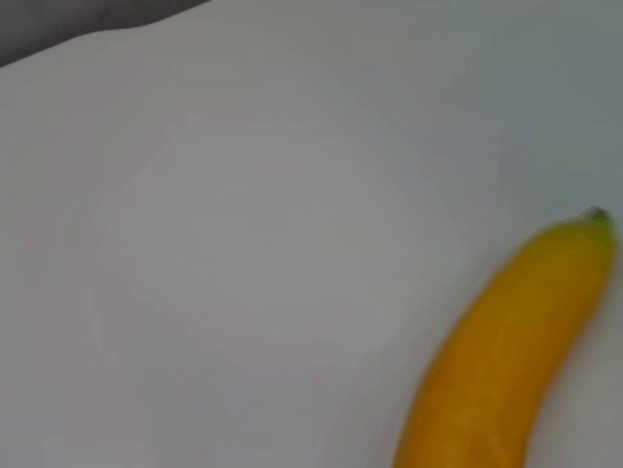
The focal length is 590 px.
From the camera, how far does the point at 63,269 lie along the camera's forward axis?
302mm

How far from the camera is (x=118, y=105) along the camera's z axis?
37.7cm

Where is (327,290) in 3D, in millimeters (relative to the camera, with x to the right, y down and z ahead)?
(10, 24, 270)

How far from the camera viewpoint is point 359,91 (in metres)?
0.352

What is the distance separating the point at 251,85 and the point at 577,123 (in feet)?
0.617

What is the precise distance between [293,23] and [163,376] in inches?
10.18

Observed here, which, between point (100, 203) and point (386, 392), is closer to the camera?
point (386, 392)

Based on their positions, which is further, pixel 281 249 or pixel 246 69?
pixel 246 69

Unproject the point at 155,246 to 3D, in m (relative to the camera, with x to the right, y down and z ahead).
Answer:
(-0.076, 0.005, 0.303)

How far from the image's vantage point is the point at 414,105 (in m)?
0.336

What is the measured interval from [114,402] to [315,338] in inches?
3.51

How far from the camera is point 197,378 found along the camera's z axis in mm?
253

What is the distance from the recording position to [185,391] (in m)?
0.251

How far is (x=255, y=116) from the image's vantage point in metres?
0.352

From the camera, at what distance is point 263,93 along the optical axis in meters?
0.365

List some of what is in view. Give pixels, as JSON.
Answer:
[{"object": "banana", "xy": [507, 351]}]

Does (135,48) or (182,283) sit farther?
(135,48)

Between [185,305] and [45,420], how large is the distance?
0.074m
